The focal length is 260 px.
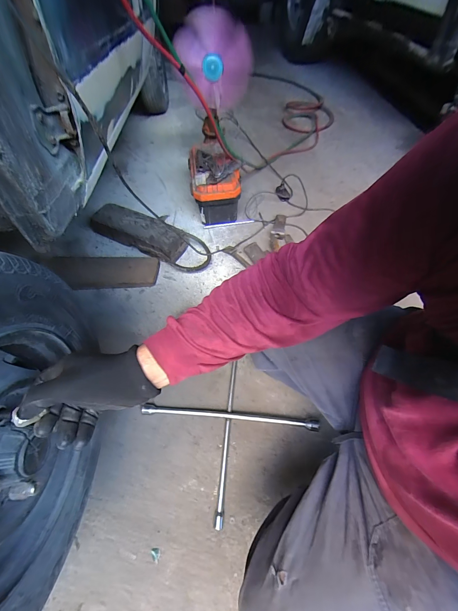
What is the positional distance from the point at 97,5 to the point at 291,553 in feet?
3.756

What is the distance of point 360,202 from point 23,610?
2.080ft

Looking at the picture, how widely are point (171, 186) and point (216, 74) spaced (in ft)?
1.683

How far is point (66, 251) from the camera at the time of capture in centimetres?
113.7

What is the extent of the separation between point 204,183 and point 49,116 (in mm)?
676

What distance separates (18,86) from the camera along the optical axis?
43.3 centimetres

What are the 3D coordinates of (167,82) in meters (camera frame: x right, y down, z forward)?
(-0.436, -1.586, 1.882)

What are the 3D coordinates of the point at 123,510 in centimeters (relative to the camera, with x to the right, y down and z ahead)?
(-26.4, 51.3, 66.3)

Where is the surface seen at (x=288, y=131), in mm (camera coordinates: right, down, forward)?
(429, -1263, 1917)

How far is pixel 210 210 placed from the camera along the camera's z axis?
1.180 metres

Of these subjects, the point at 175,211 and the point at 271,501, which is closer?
the point at 271,501

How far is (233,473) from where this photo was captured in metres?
0.703

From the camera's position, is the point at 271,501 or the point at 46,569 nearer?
the point at 46,569

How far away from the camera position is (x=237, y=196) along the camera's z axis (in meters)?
1.164

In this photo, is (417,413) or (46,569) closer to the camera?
(417,413)

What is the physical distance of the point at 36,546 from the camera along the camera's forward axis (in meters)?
0.396

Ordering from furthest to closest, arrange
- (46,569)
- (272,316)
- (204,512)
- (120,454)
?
1. (120,454)
2. (204,512)
3. (46,569)
4. (272,316)

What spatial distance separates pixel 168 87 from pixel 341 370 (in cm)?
232.3

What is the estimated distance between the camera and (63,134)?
51.7 centimetres

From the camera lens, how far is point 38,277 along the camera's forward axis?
381 millimetres

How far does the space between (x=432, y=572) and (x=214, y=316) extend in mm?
416

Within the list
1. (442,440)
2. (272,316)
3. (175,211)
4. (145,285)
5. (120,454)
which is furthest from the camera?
(175,211)

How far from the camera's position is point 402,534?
1.156 ft
